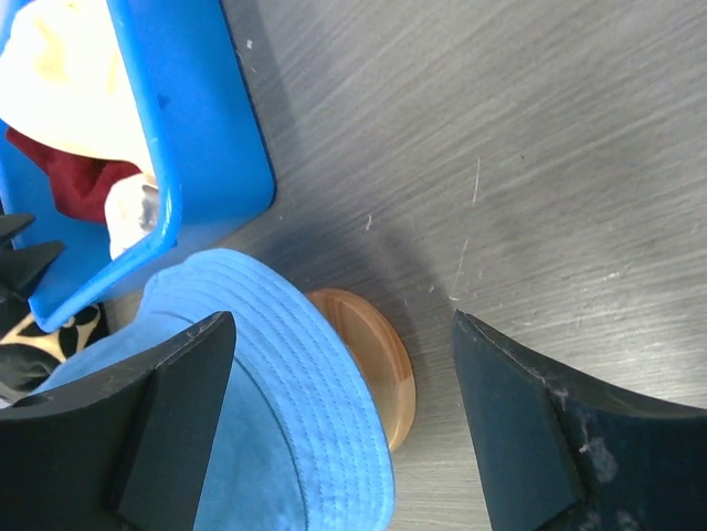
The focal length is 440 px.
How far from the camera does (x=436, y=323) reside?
12.43 inches

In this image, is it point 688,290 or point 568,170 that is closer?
point 688,290

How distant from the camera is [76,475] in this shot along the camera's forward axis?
2.55 inches

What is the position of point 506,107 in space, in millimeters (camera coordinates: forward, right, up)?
(262, 97, 99)

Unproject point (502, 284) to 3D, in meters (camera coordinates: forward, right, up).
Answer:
(0.280, 0.100, -0.009)

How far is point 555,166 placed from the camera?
0.249 meters

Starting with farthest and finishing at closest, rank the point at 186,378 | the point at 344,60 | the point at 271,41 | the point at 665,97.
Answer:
the point at 271,41 > the point at 344,60 > the point at 665,97 > the point at 186,378

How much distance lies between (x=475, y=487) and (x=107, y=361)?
26.1cm

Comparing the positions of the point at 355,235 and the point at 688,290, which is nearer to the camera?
the point at 688,290

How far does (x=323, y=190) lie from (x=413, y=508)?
273 millimetres

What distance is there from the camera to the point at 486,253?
0.931ft

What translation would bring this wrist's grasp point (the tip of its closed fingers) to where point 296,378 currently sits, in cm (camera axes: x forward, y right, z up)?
(8.8, -2.6, -4.1)

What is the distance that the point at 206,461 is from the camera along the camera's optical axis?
12.3 centimetres

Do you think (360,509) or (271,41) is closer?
(360,509)

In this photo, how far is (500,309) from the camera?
283 millimetres

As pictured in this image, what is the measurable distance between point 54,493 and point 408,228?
0.914 ft

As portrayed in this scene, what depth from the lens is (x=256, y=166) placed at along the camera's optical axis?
0.380 metres

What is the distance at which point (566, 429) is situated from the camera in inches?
2.88

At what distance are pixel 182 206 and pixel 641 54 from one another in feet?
0.940

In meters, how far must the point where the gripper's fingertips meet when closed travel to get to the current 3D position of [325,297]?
0.207

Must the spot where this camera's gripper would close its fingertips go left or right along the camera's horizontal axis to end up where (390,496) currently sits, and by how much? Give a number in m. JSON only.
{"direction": "right", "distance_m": 0.026}

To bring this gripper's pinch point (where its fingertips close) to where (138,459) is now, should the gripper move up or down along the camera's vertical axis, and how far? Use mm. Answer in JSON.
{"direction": "down", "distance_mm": 19}

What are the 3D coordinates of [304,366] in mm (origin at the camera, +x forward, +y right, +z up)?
(239, -24, -53)

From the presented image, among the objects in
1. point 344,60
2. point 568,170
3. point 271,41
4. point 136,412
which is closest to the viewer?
point 136,412

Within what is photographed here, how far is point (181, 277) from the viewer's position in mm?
286

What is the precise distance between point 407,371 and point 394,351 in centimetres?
1.8

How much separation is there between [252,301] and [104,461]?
178 millimetres
